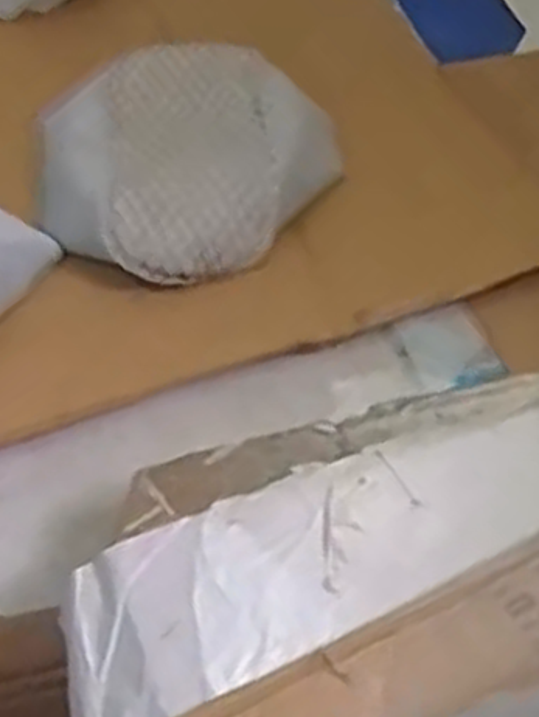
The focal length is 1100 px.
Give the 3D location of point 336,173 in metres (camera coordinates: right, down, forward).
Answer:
(0.061, -0.170, 1.002)

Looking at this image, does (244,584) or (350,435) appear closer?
(244,584)

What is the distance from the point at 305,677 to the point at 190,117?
501 mm

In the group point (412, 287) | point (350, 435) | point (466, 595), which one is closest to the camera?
point (466, 595)

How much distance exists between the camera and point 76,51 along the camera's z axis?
1442 millimetres

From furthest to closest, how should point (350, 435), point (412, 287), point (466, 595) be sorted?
point (412, 287), point (350, 435), point (466, 595)

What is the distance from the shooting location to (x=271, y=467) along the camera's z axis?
0.767 m

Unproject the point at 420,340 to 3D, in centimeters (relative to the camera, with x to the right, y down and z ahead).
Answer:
(12.1, -1.6, 91.1)

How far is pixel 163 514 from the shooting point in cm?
74.6

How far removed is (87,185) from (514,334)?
0.376 meters

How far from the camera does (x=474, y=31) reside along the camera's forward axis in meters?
1.173

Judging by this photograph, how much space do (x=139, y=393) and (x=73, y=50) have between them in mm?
734

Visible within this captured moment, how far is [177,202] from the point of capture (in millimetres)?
900

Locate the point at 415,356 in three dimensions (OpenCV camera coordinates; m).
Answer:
(0.116, -0.004, 0.901)

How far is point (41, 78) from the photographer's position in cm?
146.0

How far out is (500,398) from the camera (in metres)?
0.825

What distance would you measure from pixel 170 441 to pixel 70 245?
194 millimetres

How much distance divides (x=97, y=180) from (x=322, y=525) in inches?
14.58

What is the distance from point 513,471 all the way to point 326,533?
14.2 cm

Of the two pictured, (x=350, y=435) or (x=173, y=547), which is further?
(x=350, y=435)

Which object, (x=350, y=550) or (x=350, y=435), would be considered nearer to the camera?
(x=350, y=550)

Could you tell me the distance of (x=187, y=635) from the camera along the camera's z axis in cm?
67.0

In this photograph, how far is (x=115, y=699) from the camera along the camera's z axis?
0.658 metres
